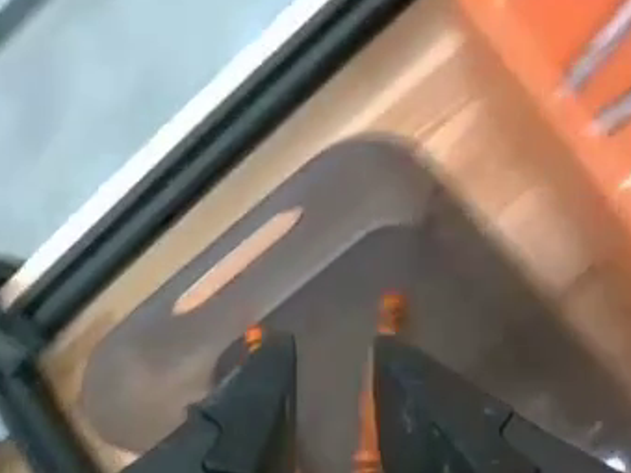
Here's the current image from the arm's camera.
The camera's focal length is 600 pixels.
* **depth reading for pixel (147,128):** 123.0 centimeters
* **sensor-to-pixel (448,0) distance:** 26.7 centimeters
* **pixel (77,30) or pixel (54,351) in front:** pixel (54,351)
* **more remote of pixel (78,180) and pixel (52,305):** pixel (78,180)
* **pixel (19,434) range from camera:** 26.5 centimeters
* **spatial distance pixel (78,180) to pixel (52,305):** 106.1 centimeters
